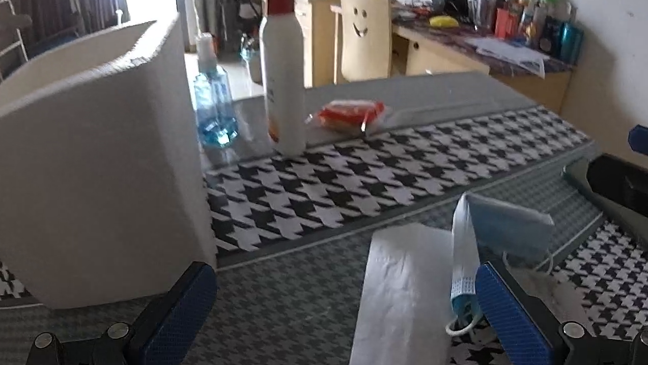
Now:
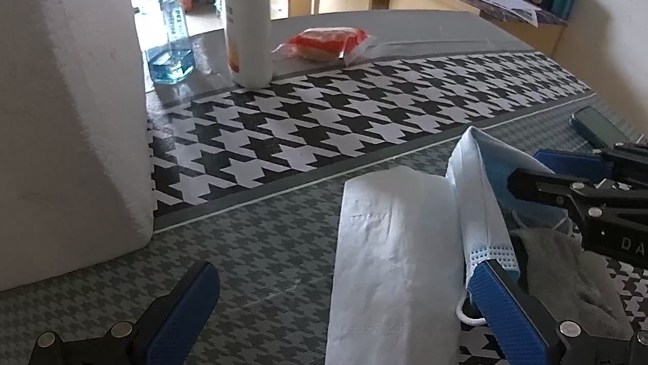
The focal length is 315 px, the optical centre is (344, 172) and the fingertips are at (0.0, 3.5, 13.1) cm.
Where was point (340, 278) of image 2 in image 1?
[365, 301]
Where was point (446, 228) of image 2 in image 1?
[445, 267]
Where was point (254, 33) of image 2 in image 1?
[292, 112]
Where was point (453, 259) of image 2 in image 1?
[445, 290]
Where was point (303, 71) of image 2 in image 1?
[331, 140]
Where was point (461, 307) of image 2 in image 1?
[449, 326]
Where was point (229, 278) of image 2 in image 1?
[276, 304]
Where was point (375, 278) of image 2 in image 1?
[390, 301]
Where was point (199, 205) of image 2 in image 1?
[252, 251]
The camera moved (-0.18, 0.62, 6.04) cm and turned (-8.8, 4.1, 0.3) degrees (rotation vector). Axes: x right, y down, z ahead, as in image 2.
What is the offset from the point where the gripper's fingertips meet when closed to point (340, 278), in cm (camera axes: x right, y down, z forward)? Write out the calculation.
Same point in image 1: (365, 301)
Lens distortion: too large to triangulate
Depth by eye ≈ 13.9 cm
Right of the camera ≈ -0.2 cm
Down from the camera ≈ 4.9 cm
Offset = (right, down, depth) - fingertips = (-0.2, 4.9, 13.9) - (0.0, 3.5, 13.1) = (-0.2, 1.4, 0.8) cm
Between the fingers? maybe
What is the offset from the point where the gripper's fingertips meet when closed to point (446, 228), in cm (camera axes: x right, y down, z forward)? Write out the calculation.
Same point in image 1: (445, 267)
Lens distortion: too large to triangulate
Depth by eye ≈ 14.7 cm
Right of the camera ≈ 5.0 cm
Down from the camera ≈ 2.8 cm
Offset = (right, down, depth) - fingertips = (5.0, 2.8, 14.7) - (0.0, 3.5, 13.1) = (5.0, -0.7, 1.6) cm
Between the fingers? no
